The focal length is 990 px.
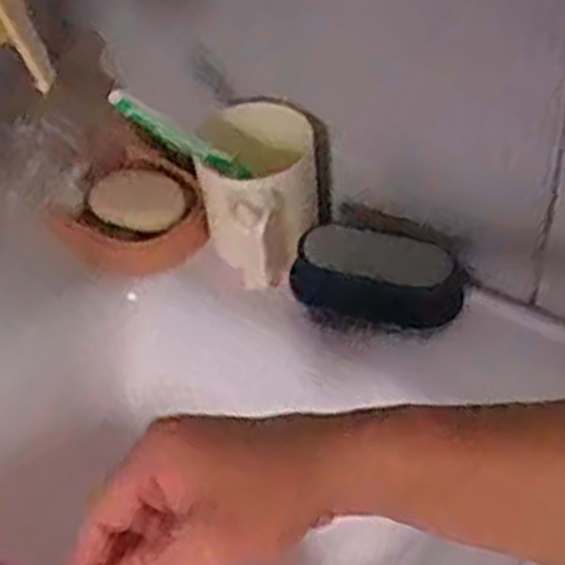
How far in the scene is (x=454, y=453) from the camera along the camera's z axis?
1.372ft

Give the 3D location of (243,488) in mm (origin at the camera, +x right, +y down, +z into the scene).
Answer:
(-16, 82, 407)

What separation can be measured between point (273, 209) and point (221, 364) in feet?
0.43

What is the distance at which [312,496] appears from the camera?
1.357 ft

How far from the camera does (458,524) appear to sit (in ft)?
1.41

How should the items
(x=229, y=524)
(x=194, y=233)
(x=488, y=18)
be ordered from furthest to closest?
(x=194, y=233) > (x=488, y=18) > (x=229, y=524)

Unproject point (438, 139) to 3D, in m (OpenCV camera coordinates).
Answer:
(0.121, -0.111, 0.767)

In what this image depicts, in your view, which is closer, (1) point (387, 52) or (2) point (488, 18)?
(2) point (488, 18)

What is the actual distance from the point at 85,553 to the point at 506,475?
175 mm

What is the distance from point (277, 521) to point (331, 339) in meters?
0.27

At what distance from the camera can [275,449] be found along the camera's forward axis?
0.41m

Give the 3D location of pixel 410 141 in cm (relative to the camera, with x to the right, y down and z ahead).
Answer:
(10.0, -11.1, 77.5)

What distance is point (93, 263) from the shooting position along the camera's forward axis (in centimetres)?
71.8

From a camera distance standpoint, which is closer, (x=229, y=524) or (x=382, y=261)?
(x=229, y=524)

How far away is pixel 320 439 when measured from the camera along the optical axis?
41.5cm

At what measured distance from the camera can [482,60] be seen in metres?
0.68

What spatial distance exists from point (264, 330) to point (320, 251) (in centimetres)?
7.2

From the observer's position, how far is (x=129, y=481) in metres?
0.41

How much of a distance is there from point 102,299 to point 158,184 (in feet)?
0.32

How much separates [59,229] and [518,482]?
1.354 ft

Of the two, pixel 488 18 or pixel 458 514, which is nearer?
pixel 458 514

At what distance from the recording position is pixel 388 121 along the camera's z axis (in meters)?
0.77

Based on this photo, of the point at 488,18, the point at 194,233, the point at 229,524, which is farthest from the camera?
the point at 194,233
